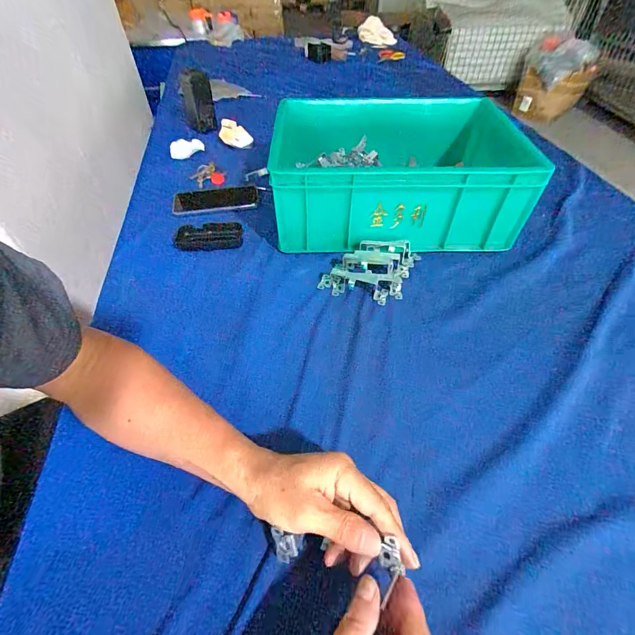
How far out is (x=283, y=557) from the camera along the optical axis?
28.9cm

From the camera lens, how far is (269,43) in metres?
1.455

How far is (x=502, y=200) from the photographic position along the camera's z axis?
51.4cm

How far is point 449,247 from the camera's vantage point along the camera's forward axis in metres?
0.585

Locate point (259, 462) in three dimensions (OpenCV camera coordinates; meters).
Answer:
(-0.051, 0.126, 0.300)

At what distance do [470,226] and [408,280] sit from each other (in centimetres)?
13.5

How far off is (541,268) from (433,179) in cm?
23.8

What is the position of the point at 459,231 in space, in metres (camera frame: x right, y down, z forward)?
(0.230, -0.140, 0.562)

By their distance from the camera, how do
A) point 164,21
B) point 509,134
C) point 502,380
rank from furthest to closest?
point 164,21
point 509,134
point 502,380

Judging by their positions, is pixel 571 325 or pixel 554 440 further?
pixel 571 325

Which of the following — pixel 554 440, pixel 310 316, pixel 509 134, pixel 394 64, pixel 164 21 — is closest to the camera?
pixel 554 440

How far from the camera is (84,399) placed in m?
0.351

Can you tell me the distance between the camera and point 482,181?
488mm

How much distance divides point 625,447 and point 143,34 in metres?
2.306

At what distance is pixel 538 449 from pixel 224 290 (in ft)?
1.576

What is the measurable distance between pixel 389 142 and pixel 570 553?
0.702 m

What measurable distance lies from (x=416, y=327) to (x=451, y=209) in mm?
192

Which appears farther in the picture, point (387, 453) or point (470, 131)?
point (470, 131)

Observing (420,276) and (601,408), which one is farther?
(420,276)

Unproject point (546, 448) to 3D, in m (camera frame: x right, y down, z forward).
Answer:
(0.252, 0.145, 0.381)

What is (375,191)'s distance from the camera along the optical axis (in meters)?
0.505

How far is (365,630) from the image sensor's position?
0.755 feet

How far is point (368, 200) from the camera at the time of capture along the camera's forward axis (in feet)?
1.694
